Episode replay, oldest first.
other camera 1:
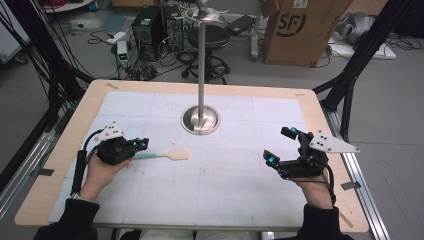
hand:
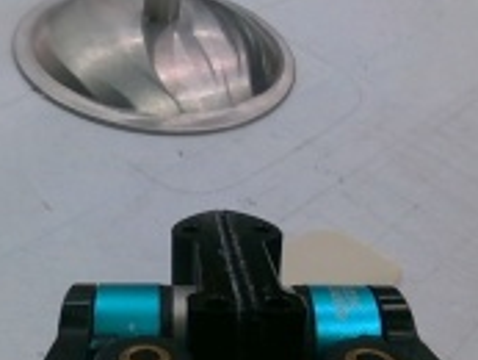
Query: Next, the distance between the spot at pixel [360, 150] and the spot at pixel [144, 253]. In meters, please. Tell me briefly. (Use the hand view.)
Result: Estimated: 0.124 m.
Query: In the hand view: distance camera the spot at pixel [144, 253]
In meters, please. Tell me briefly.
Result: Somewhere near 0.219 m.
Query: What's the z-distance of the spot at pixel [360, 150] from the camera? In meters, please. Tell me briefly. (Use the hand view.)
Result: 0.293 m from the camera.
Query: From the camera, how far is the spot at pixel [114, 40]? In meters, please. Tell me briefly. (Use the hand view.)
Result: Depth: 0.312 m.
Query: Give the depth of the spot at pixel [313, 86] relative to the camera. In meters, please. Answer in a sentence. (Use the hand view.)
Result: It's 0.329 m away.
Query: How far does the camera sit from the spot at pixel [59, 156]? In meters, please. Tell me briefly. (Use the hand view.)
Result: Looks like 0.249 m.
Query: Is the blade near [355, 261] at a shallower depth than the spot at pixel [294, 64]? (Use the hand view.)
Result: yep
